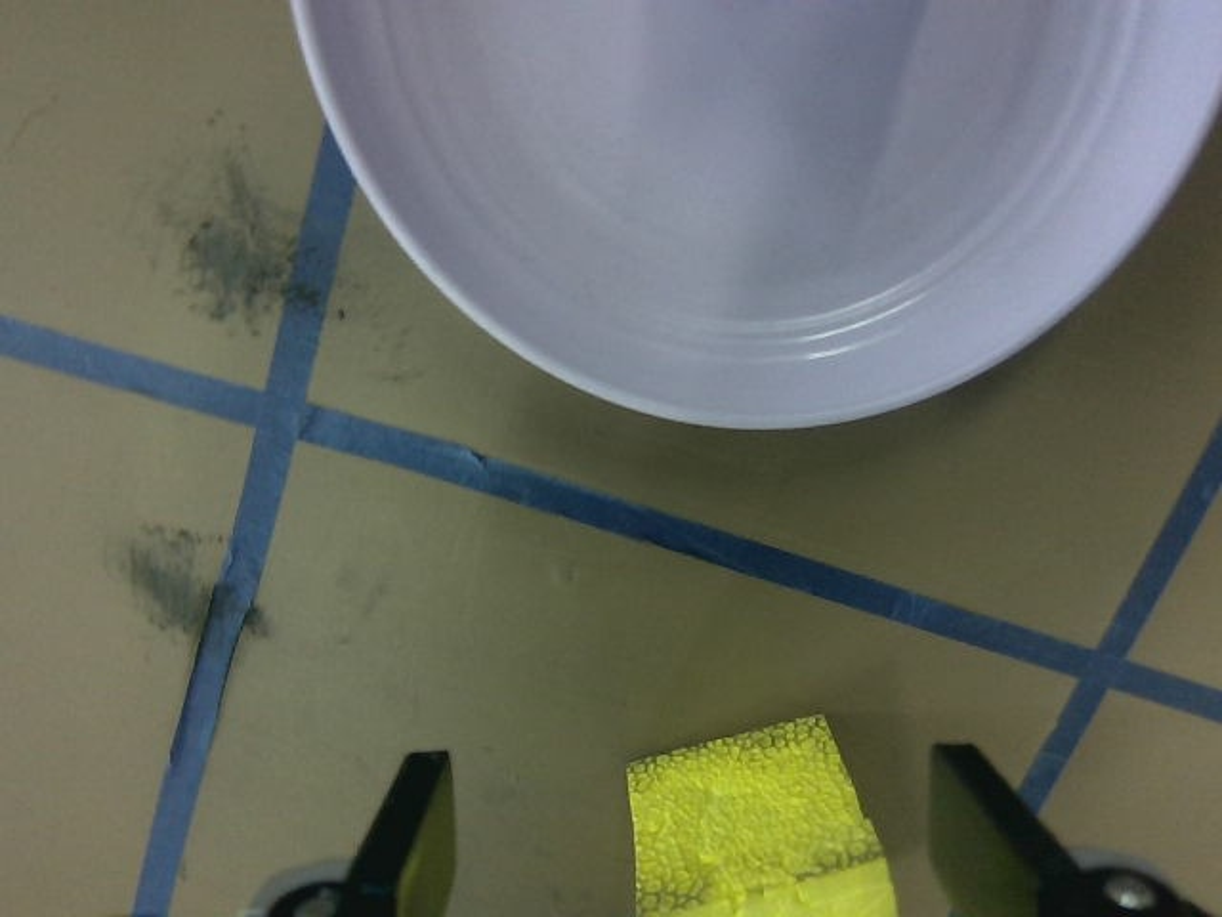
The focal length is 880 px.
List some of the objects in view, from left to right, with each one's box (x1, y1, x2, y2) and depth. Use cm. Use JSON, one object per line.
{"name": "white plastic bowl", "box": [294, 0, 1222, 428], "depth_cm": 21.2}
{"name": "yellow block", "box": [628, 716, 897, 917], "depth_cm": 22.2}

